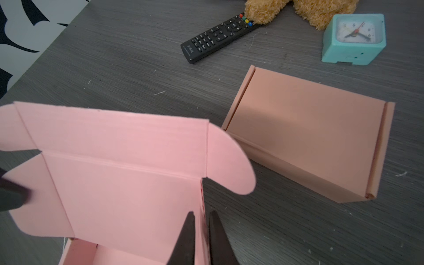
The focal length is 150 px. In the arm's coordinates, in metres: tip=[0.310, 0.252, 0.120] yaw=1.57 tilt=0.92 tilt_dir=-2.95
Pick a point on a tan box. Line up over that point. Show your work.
Tan box: at (304, 141)
Where the gripper would land: (202, 217)
Gap right in the picture ≈ 0.099 m
Gap up in the picture ≈ 0.064 m
Picture right, in the arm's axes = (cos(yaw), sin(yaw)) = (cos(1.57), sin(1.57)) = (0.001, 1.000)
Picture up, in the arm's axes = (-sin(yaw), cos(yaw)) = (-1.000, 0.001)
Move = gap right * picture right + gap up * picture up = 0.099 * (0.001, 1.000) + 0.064 * (-1.000, 0.001) = (-0.064, 0.099) m
Target = tip + move = (0.310, 0.252) + (-0.064, 0.099) = (0.246, 0.351) m
Length of the move = sqrt((-0.064)^2 + 0.099^2) = 0.118 m
Already lined up (within 0.02 m)? 0.118 >= 0.02, so no
